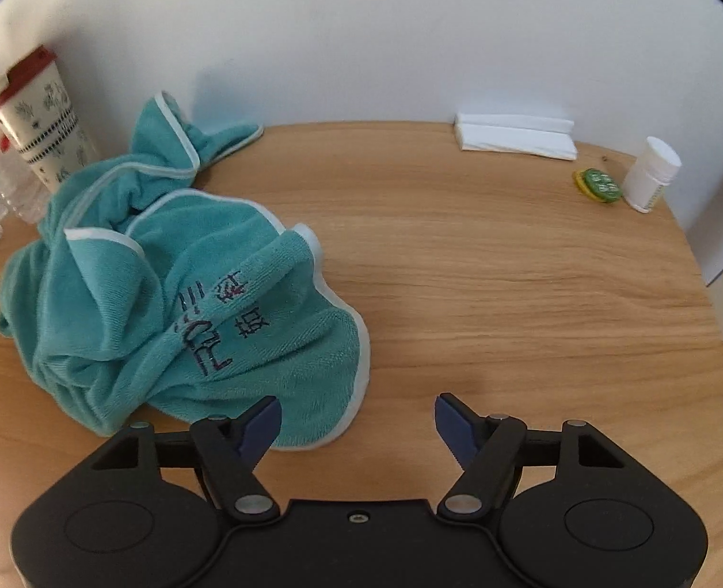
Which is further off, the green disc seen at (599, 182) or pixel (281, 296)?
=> the green disc seen at (599, 182)
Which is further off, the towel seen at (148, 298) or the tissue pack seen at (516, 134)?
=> the tissue pack
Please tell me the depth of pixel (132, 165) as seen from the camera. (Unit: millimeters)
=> about 218 mm
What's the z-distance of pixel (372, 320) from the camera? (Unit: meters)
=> about 0.210 m
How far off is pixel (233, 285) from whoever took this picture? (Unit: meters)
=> about 0.178 m
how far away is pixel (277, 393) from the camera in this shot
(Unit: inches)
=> about 7.1 in
